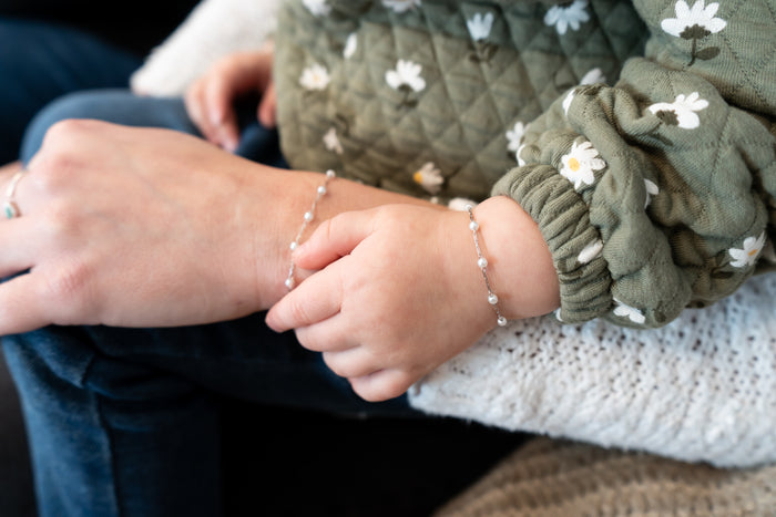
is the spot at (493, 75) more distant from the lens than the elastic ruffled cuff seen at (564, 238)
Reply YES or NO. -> YES
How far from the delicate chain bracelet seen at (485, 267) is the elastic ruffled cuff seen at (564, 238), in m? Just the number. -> 0.032
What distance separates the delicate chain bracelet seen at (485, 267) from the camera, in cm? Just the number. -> 28.7
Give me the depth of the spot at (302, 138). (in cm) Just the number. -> 36.0
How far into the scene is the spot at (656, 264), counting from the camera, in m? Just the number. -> 0.273
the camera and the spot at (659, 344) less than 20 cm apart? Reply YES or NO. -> NO
